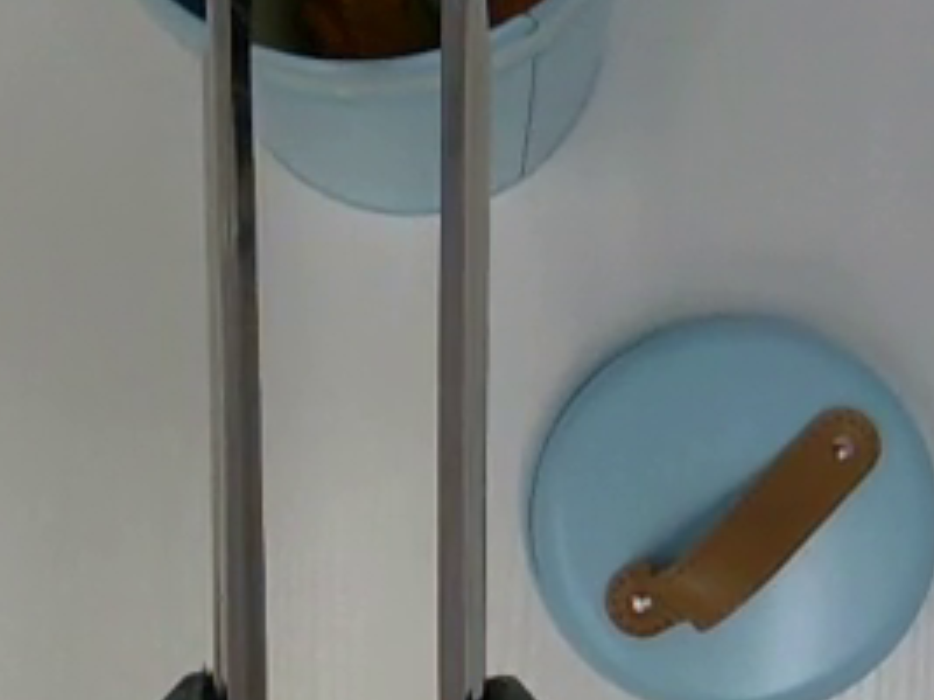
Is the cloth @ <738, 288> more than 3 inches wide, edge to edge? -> I don't see the cloth anywhere in the frame.
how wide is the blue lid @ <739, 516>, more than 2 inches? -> Yes.
